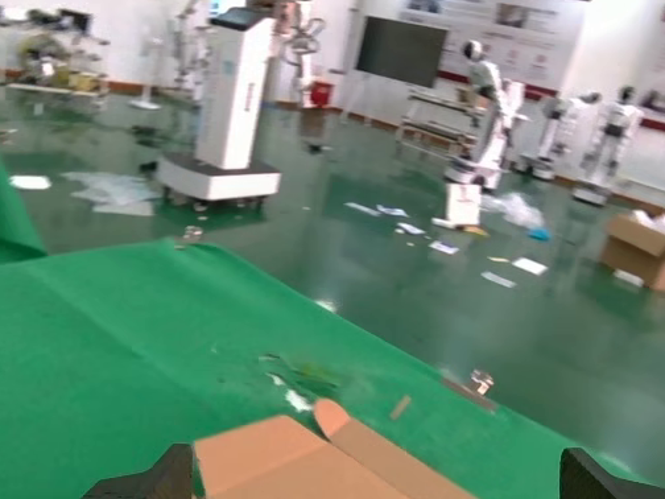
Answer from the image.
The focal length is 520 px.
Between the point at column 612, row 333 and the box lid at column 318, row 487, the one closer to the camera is the box lid at column 318, row 487.
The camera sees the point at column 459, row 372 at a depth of 209 cm.
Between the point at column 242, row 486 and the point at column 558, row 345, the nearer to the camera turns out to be the point at column 242, row 486.
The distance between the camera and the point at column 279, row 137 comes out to 549 cm.
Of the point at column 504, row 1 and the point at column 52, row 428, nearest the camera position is the point at column 52, row 428.
